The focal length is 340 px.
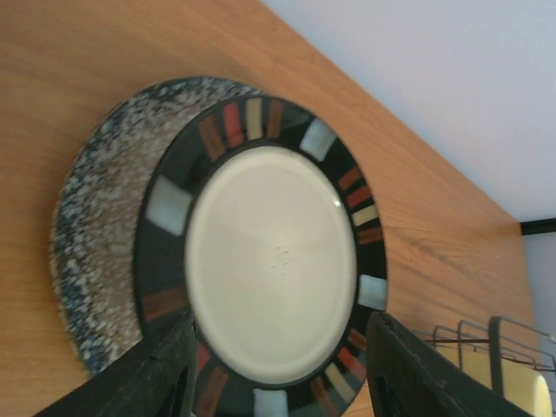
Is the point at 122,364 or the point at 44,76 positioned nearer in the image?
the point at 122,364

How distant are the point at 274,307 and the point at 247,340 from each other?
30mm

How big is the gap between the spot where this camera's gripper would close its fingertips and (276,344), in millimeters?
139

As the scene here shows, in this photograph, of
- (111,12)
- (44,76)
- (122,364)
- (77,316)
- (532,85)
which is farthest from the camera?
(532,85)

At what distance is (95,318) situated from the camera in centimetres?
18.7

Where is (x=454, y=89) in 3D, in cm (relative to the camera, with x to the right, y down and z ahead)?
(24.6, -16.5, 46.2)

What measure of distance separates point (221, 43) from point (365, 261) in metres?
0.234

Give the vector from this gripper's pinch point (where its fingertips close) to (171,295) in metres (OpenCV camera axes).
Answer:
(-0.054, 0.009, 0.076)

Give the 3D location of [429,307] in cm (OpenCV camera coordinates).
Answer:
(21.8, 13.8, 47.7)

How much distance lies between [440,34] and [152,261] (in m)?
0.399

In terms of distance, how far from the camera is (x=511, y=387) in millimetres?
326

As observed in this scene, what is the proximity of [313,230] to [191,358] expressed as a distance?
0.182 metres

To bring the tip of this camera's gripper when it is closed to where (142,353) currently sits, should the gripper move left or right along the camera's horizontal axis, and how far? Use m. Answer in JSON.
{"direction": "left", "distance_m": 0.028}

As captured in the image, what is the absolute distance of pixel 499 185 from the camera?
2.352ft

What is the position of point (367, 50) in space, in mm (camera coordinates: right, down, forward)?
(113, -196, 417)

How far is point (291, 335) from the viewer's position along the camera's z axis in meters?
0.234

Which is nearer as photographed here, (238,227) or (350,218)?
(238,227)

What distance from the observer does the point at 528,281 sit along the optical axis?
0.845 metres

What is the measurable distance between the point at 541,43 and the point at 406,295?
13.07 inches

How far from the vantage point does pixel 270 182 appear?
0.242m

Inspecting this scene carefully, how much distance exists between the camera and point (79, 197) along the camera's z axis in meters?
0.191

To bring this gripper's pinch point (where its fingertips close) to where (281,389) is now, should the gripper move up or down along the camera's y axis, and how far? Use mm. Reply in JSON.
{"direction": "down", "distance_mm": 78}

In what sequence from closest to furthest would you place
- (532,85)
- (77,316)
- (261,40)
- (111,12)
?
(77,316), (111,12), (261,40), (532,85)

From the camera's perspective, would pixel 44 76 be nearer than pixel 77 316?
No

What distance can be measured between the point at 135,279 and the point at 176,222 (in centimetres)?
3.7

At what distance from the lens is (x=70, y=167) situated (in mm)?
187

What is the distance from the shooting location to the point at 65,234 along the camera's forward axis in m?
0.181
